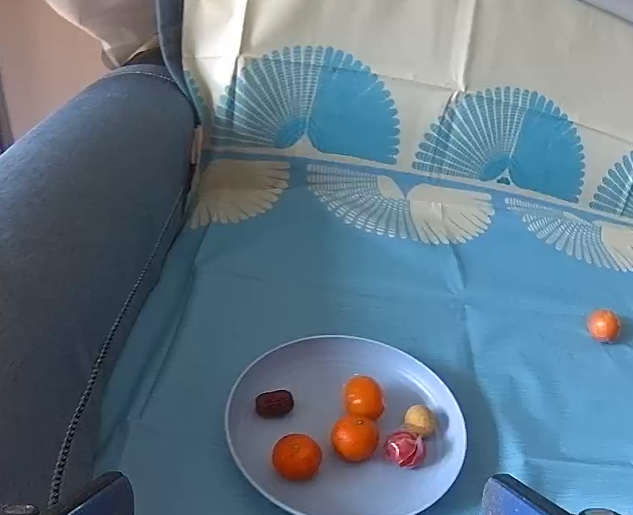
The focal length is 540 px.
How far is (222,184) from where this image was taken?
75.4cm

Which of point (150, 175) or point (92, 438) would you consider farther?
point (150, 175)

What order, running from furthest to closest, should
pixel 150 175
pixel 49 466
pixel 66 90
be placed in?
pixel 66 90 → pixel 150 175 → pixel 49 466

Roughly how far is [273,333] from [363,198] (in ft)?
0.973

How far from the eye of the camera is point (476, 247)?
2.261 ft

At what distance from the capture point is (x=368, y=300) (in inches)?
23.09

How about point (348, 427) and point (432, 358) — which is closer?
point (348, 427)

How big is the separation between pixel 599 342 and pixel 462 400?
212mm

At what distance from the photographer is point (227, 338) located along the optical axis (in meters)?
0.509

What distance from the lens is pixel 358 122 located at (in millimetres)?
756

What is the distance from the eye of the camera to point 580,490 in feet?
1.297

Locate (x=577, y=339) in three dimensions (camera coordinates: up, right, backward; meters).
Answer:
(-0.085, 0.299, -0.559)

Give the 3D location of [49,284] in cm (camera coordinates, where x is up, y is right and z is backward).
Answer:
(-1.5, -20.3, -37.5)

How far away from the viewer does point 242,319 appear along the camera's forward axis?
0.538 meters

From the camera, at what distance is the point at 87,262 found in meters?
0.428

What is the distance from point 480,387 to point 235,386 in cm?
23.6

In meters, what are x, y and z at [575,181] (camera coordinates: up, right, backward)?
(0.132, 0.407, -0.780)

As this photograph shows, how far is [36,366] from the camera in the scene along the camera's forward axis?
33.1 cm

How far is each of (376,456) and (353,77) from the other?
1.713ft

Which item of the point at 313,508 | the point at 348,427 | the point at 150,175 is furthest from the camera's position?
the point at 150,175

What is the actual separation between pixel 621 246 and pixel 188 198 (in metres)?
0.638

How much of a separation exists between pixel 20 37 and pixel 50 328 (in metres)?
0.829

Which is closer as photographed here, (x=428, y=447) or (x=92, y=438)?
(x=92, y=438)
